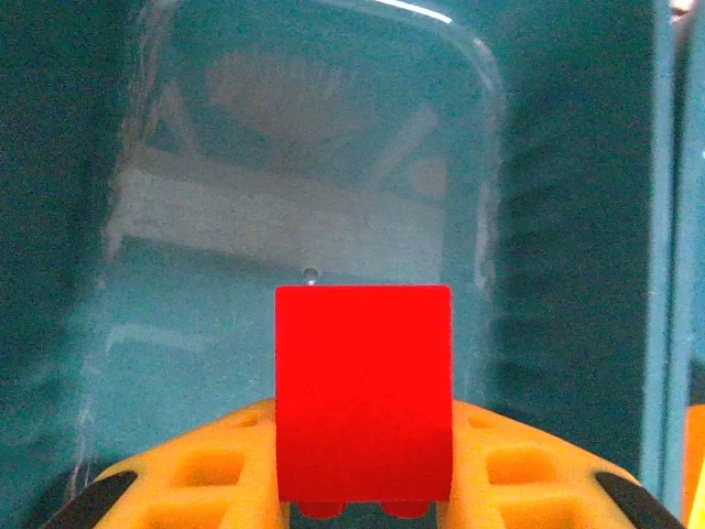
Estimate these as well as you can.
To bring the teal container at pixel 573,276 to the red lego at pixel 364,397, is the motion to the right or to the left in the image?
left
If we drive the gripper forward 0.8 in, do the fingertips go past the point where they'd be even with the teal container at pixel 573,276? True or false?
False.
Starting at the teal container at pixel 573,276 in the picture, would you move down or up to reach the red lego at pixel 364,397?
down
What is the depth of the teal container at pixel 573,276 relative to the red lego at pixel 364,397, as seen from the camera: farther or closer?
farther
